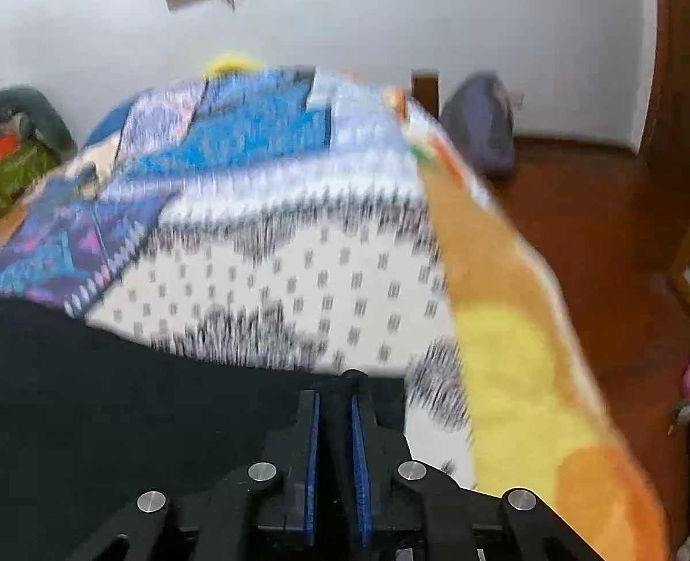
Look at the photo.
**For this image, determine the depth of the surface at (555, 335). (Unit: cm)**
Looks like 21.6 cm.

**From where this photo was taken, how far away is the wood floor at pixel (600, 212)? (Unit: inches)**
Estimated at 45.6 in.

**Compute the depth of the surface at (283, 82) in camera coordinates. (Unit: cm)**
It's about 58.4 cm away.

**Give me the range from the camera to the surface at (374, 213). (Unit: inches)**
10.8 in.

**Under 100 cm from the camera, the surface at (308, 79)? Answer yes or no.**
yes

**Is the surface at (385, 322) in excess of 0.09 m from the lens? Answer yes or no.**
yes

